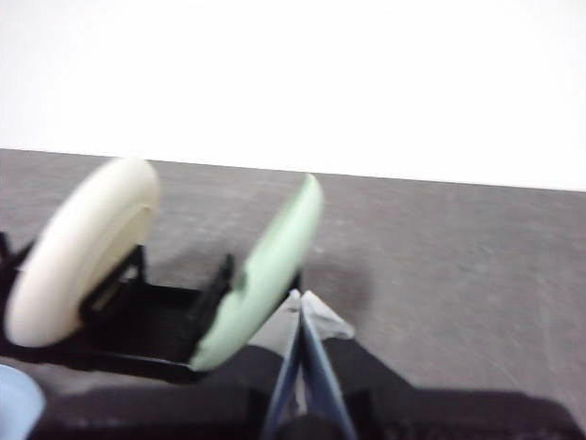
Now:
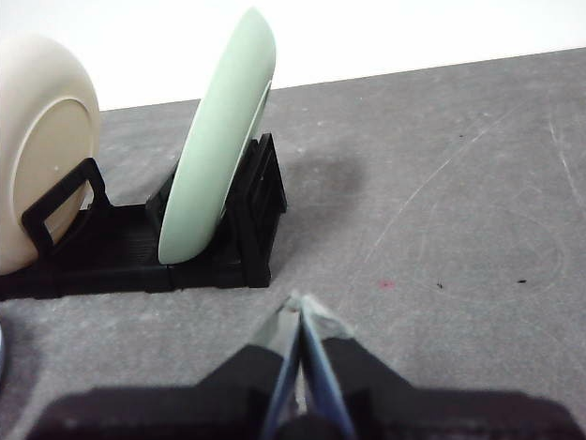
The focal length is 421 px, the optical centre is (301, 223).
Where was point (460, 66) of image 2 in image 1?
[472, 186]
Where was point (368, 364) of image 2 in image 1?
on the gripper
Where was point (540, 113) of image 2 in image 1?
[534, 260]
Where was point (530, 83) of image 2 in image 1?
[530, 222]
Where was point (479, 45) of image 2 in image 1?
[491, 171]
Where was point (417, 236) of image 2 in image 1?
[410, 373]
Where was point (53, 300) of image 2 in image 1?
[84, 373]
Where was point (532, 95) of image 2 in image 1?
[530, 236]
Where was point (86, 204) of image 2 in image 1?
[126, 279]
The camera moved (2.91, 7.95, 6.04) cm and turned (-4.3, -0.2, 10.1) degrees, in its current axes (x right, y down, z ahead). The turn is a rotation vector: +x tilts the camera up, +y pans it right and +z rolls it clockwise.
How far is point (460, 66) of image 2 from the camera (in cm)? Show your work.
Same point in image 1: (472, 186)
Lens distortion: small
Without the rotation = (472, 186) rotated by (4.3, 0.2, -10.1) degrees = (464, 124)
Parallax in y = 124 - 66 = 58 px
Pixels from centre = 124 - 223 = -99 px
Depth = (focal length · move down - pixels from centre · move ahead) / parallax = (421 · 7.95 - (-99) · 6.04) / 58 = (3346.95 - (-597.96)) / 58 = 3944.91 / 58 = 68.0 cm
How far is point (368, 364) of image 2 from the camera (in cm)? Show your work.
Same point in image 1: it moves with the camera, so can't triangulate
Depth ≈ 8.8 cm
